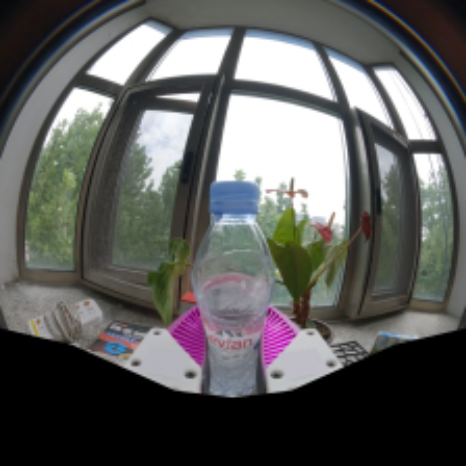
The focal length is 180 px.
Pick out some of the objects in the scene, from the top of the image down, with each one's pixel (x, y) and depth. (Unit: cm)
1. window: [265, 142]; 73.3 cm
2. window: [152, 159]; 71.9 cm
3. potted red flower plant: [300, 265]; 31.9 cm
4. magazine: [117, 342]; 36.2 cm
5. black grid object: [350, 352]; 41.5 cm

